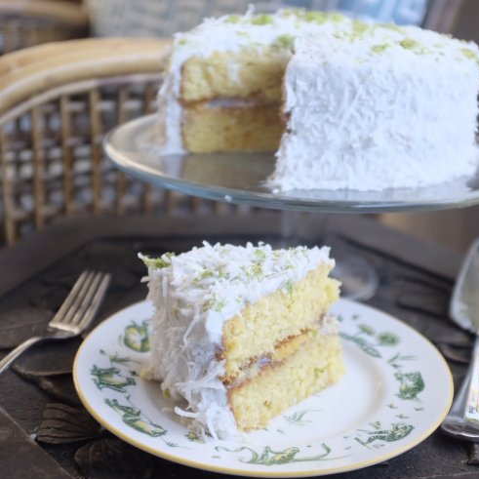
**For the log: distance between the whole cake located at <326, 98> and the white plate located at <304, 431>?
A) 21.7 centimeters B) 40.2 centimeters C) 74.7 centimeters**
A)

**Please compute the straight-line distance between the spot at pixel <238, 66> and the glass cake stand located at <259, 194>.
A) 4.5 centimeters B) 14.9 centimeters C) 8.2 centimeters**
B)

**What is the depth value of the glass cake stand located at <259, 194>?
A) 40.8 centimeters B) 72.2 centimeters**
B)

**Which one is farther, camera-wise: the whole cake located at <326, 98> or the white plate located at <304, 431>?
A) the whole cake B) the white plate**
A)

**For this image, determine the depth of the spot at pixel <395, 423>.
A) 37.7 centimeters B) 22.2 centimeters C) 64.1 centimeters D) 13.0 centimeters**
C)

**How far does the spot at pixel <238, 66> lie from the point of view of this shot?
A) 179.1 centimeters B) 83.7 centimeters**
B)

